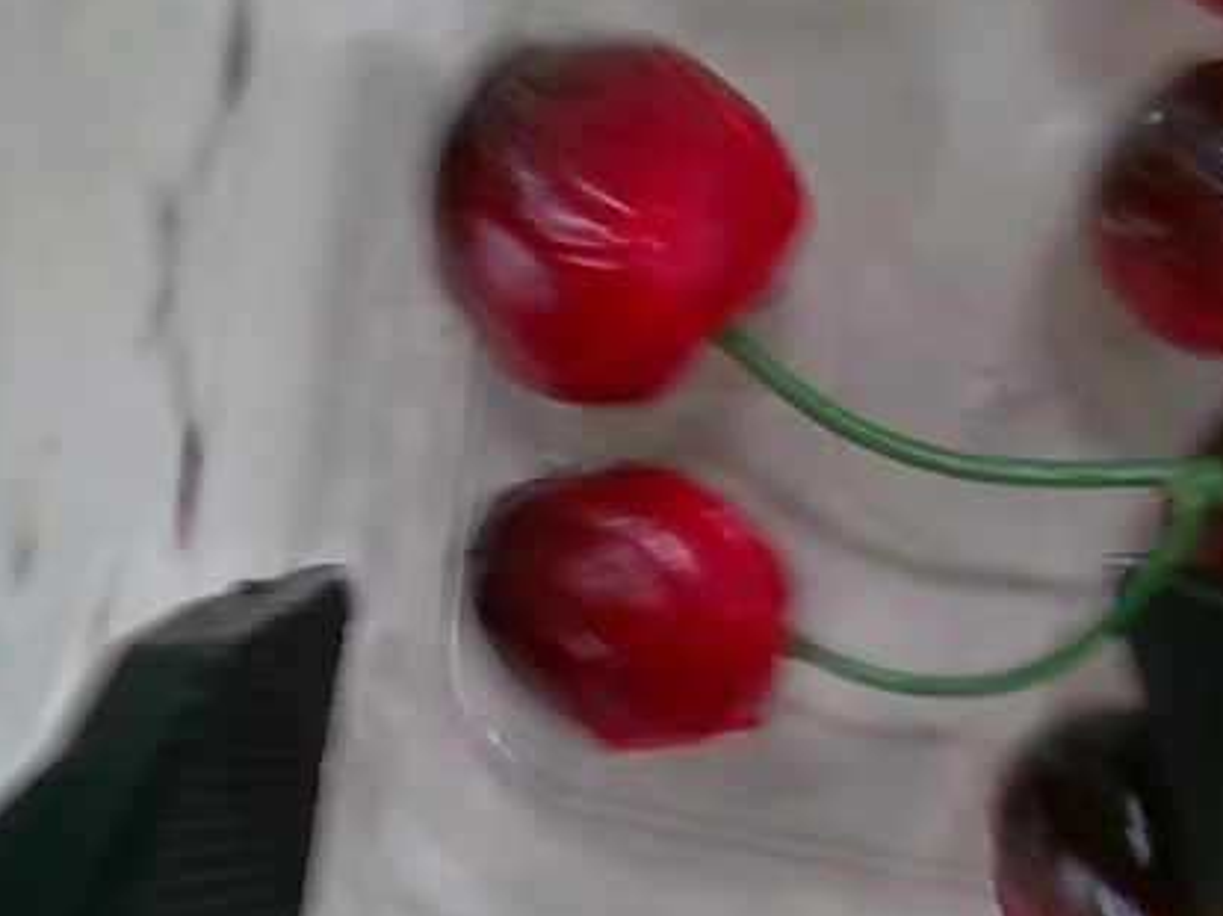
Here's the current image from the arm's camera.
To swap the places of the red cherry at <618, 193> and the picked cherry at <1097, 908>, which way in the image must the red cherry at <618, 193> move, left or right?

right

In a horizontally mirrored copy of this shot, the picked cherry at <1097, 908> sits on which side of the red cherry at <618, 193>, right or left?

left

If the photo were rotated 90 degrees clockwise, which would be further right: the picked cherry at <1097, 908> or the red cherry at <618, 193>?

the red cherry

